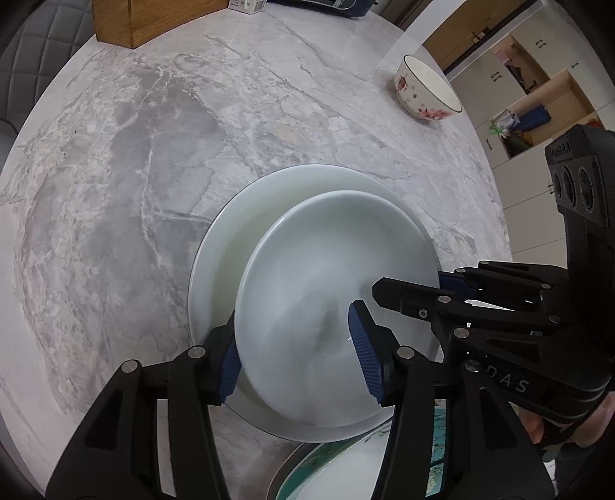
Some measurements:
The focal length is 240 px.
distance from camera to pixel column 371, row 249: 5.0 in.
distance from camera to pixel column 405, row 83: 9.4 in.
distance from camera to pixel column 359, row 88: 10.1 in.
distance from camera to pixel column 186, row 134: 6.6 in.
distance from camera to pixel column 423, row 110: 10.0 in.
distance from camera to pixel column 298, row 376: 4.0 in.
